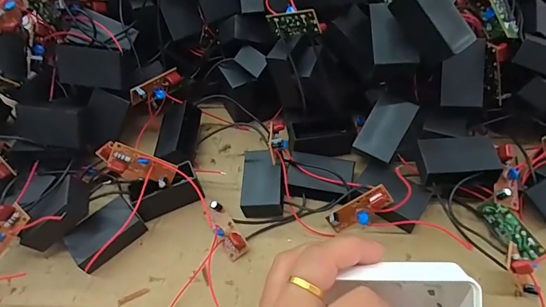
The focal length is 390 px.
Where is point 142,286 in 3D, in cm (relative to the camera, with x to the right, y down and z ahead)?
(-8.7, 8.8, 25.9)

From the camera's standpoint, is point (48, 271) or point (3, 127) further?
point (3, 127)

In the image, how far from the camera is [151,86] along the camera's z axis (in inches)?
12.19

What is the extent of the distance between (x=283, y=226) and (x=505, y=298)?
145 mm

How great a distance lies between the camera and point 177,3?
0.33 m

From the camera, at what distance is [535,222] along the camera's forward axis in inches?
10.39

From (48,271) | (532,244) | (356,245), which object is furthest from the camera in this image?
(48,271)

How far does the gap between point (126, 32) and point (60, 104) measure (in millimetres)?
76

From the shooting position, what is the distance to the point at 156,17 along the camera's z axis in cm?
31.2

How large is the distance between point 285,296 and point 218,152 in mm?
158

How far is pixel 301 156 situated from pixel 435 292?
0.417 ft

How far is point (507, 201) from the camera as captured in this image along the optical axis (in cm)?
25.4

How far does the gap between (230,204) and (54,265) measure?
0.13 metres

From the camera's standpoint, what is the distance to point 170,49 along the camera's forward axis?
0.33 m

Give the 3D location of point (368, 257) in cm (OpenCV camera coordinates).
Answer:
(5.2, 5.6, 21.2)

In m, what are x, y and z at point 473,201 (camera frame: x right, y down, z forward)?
(0.141, 0.033, 0.275)

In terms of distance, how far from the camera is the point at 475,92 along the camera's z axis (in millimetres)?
267

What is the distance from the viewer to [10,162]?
11.61 inches

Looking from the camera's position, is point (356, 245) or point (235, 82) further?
point (235, 82)

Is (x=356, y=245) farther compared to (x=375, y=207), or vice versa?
(x=375, y=207)

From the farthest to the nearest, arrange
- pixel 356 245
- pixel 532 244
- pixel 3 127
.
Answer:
pixel 3 127 > pixel 532 244 > pixel 356 245

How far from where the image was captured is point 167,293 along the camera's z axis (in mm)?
257
